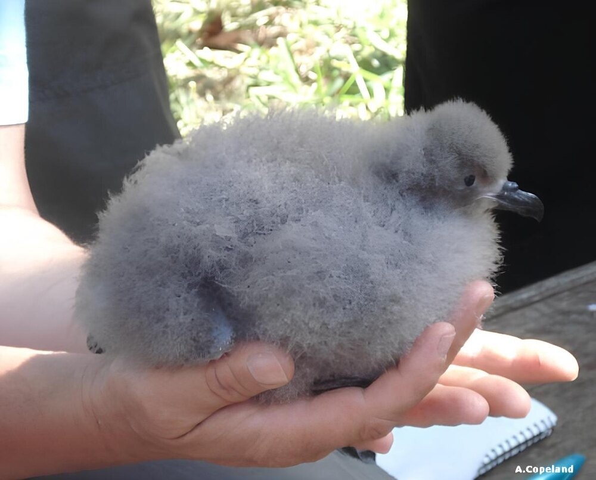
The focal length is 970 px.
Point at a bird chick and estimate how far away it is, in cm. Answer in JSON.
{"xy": [301, 240], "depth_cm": 40.8}
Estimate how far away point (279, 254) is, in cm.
40.7
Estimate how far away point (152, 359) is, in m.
0.426
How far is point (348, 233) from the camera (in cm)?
41.7
